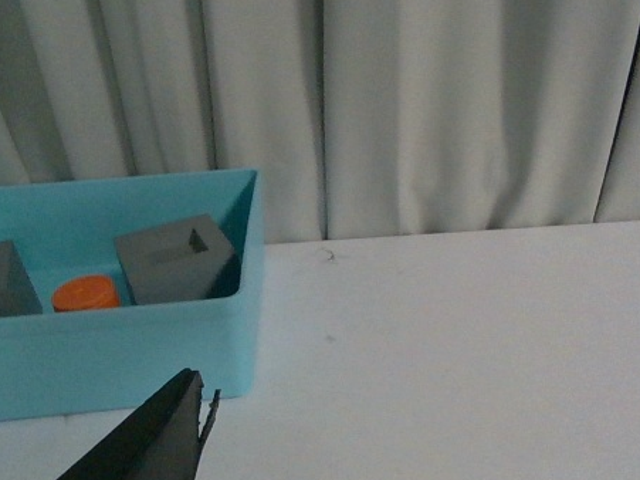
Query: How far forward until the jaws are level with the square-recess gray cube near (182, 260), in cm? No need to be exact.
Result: 33 cm
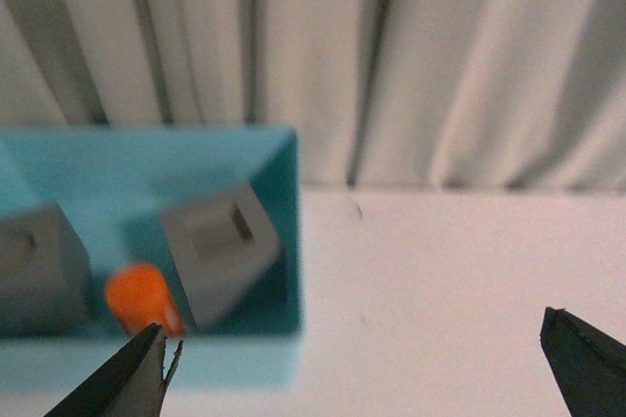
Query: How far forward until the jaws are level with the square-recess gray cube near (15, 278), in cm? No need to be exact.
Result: 22 cm
